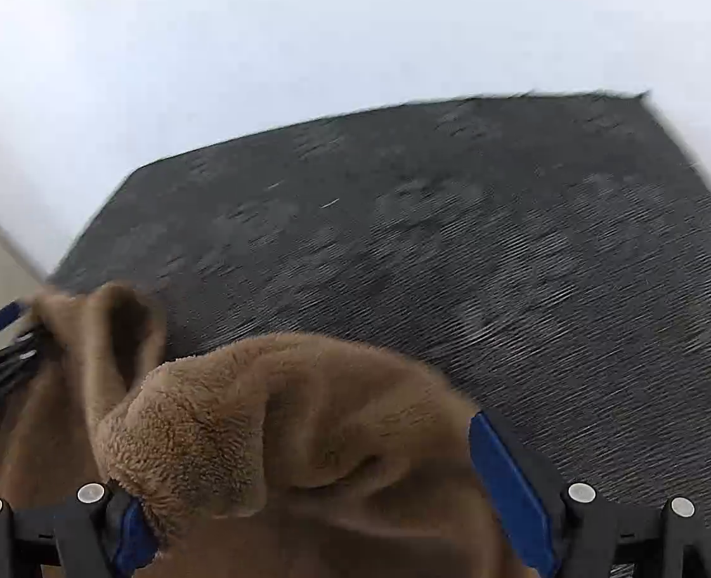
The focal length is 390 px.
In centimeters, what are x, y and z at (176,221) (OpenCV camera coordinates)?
(-19.8, -7.7, 40.3)

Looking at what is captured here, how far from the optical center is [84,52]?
17.18 inches

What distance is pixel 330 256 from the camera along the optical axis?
0.985 ft

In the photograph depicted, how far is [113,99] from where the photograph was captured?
51.1 centimetres

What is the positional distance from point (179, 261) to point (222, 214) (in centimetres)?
6.7

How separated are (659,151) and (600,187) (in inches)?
4.08

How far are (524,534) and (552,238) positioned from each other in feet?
0.75

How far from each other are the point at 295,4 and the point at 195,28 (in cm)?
14.7

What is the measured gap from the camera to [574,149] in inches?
12.23

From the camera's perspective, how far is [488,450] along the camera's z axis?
94 millimetres

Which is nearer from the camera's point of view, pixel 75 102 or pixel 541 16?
pixel 541 16

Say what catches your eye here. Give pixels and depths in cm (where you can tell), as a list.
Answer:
- towel [304,430]
- table [520,252]: 25.3 cm

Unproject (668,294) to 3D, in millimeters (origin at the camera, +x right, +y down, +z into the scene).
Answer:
(200, 2, 193)

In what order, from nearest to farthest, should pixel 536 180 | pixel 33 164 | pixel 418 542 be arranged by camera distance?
pixel 418 542, pixel 536 180, pixel 33 164

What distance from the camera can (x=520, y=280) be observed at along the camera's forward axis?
0.24m

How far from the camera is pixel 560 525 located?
6.2 centimetres

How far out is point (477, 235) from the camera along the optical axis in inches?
10.82

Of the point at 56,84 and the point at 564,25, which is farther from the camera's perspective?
the point at 56,84
